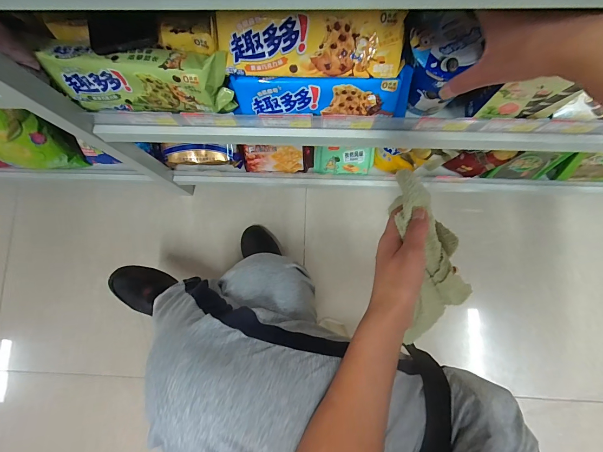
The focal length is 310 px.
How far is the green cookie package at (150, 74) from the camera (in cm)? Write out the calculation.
Edge pixels: (42, 66), (226, 75)
Actual size ≈ 23.2 cm
Apparent size = √((226 − 42)² + (75 − 66)²) = 184 px
Depth = focal length × actual size ÷ apparent size = 310 × 23.2 ÷ 184 = 39.1 cm
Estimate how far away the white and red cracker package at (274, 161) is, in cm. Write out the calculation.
Edge pixels: (244, 158), (313, 160)
Actual size ≈ 15.1 cm
Apparent size = √((313 − 244)² + (160 − 158)²) = 69 px
Depth = focal length × actual size ÷ apparent size = 310 × 15.1 ÷ 69 = 67.8 cm
